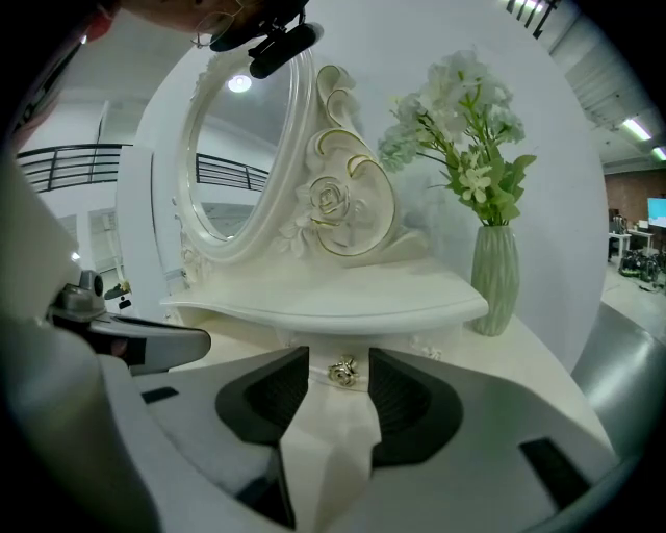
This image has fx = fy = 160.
Distance, point x=337, y=331 to the shelf at x=333, y=301?
My estimate is 30 mm.
Checking: how far is the shelf at x=333, y=301 from my camera right now?
It's 117 mm away.
How far from the camera would you say point x=474, y=246 is?
Roughly 193 mm from the viewpoint.
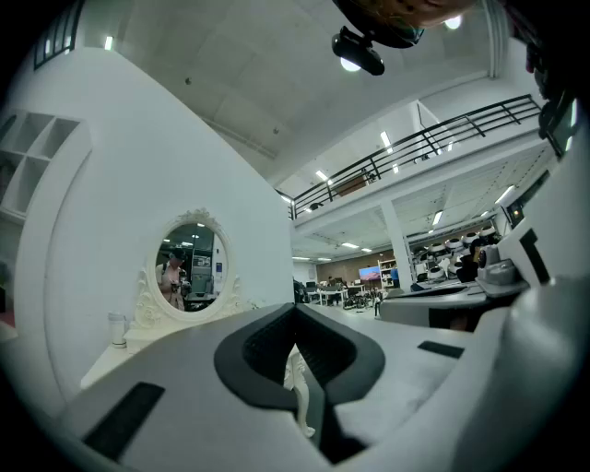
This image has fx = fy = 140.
Distance, point x=361, y=141 to point x=343, y=292?
My estimate is 6014 mm.
Checking: how far is point x=233, y=117 from my camera right now?
It's 3259 mm away.
How far from the camera would you say point x=379, y=143 is?
Roughly 3992 mm from the viewpoint.
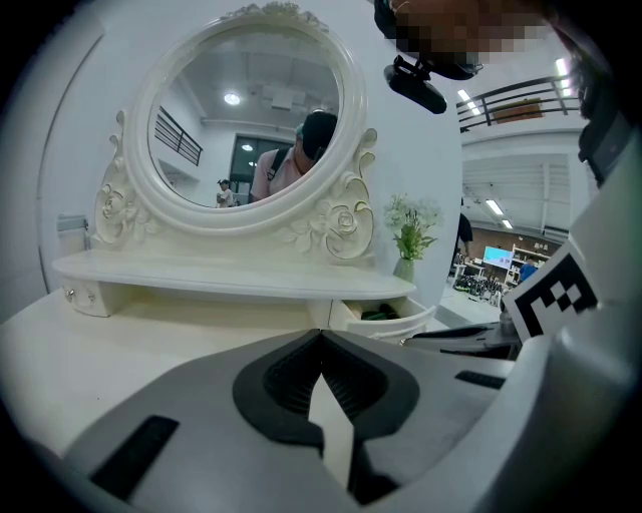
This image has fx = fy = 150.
Distance, point x=317, y=203 to the low shelf at x=230, y=280?
My estimate is 209 mm.
Checking: how far is the low shelf at x=230, y=280 from my camera right now?
It's 181 mm away.
How far from the camera would you say point x=405, y=329 is?
Roughly 172 mm from the viewpoint.
